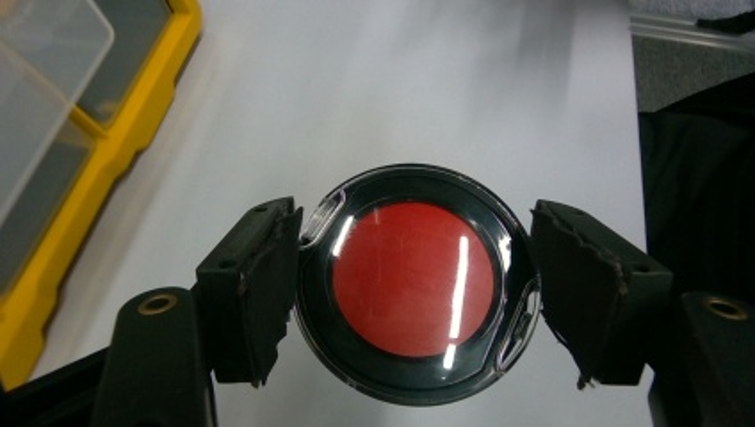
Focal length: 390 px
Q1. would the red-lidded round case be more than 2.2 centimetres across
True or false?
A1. True.

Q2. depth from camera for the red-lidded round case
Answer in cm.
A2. The red-lidded round case lies at roughly 8.6 centimetres from the camera.

